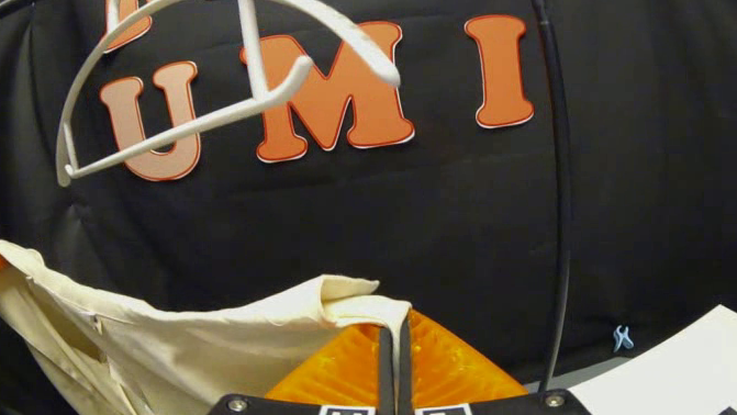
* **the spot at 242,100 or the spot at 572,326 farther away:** spot at 572,326
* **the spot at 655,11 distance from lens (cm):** 66.6
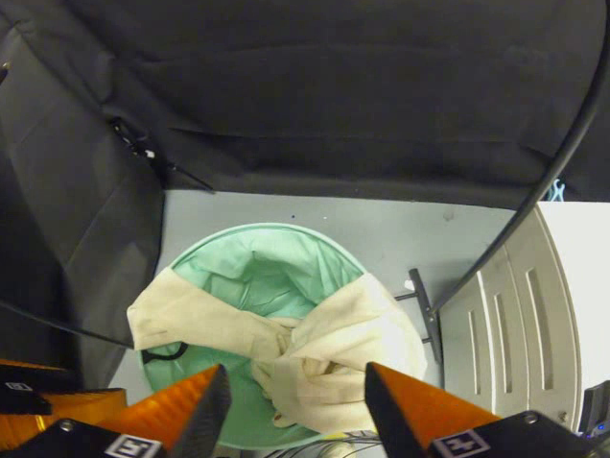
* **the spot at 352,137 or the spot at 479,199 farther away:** spot at 479,199
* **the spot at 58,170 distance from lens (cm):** 65.5
